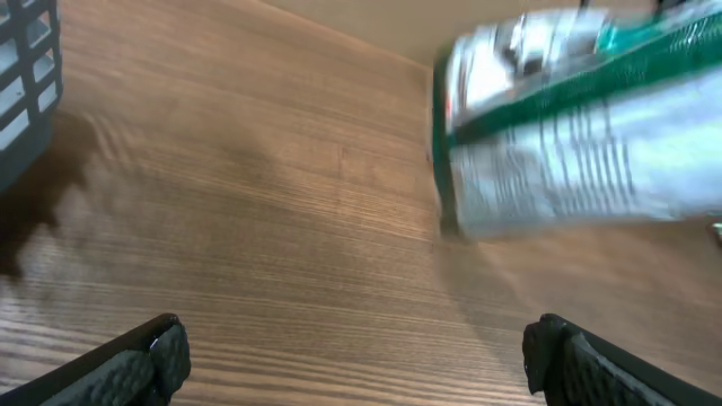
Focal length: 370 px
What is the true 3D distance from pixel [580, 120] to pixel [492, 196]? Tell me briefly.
As the crow flies, pixel [580, 120] to pixel [492, 196] is 6.4 cm.
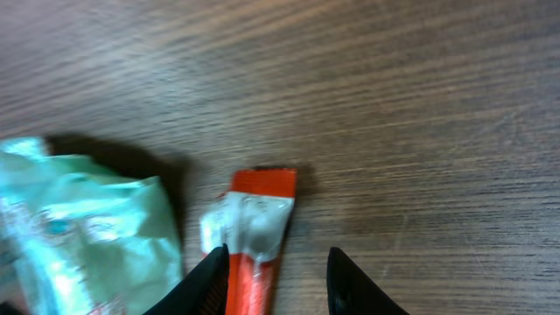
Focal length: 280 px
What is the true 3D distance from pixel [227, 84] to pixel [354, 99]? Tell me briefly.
As the crow flies, pixel [227, 84] to pixel [354, 99] is 4.6 cm.
